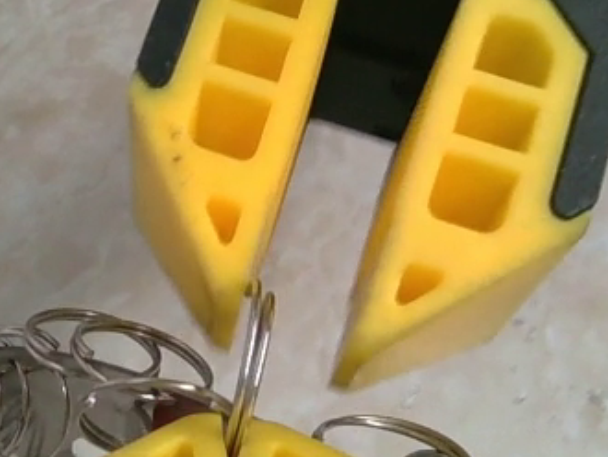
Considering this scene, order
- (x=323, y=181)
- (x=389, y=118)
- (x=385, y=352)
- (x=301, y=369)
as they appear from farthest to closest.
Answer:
(x=323, y=181), (x=301, y=369), (x=389, y=118), (x=385, y=352)

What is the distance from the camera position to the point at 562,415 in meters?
0.38

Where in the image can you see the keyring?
(251,345)

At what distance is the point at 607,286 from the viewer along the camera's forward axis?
0.43m

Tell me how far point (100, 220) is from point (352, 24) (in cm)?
32.2

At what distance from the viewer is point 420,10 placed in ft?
0.47

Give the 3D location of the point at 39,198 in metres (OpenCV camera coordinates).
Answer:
(-0.169, -0.019, 0.450)

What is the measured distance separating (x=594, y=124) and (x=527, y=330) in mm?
317

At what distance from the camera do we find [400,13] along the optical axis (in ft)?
0.47

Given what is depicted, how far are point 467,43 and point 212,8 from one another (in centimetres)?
3.8

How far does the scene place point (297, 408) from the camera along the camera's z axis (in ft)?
1.21

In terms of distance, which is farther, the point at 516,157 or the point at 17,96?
the point at 17,96

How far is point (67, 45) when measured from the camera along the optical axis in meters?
0.56

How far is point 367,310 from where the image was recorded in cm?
9.6

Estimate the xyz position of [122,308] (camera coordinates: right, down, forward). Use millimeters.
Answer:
(-102, 45, 400)

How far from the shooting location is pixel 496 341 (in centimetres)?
39.9

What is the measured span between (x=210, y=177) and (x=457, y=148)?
0.03 metres

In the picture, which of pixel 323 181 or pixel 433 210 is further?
pixel 323 181
